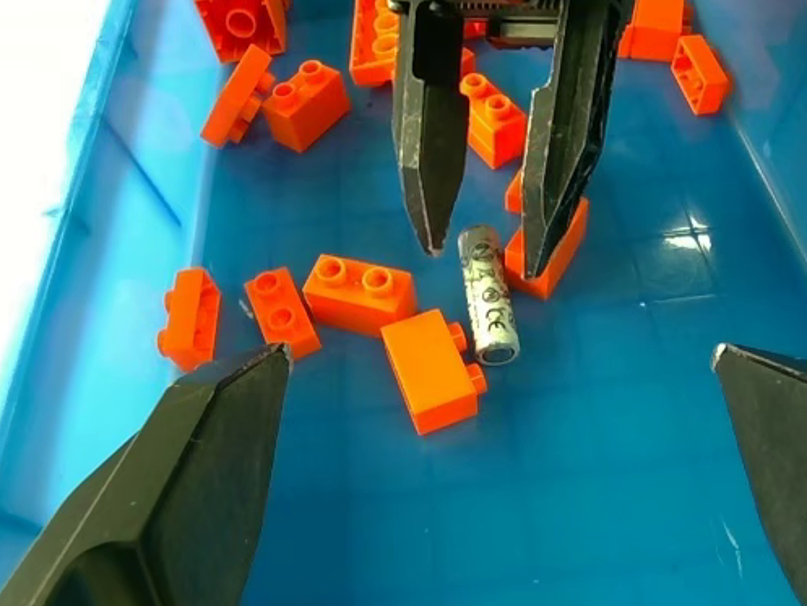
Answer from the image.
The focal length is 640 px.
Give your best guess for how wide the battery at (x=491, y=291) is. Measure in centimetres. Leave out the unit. 1.4
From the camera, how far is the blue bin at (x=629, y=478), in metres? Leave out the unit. 0.180
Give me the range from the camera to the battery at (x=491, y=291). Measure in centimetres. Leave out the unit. 19.7
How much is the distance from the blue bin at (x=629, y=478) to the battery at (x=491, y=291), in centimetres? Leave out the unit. 6.8
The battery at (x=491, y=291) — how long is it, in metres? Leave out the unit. 0.046
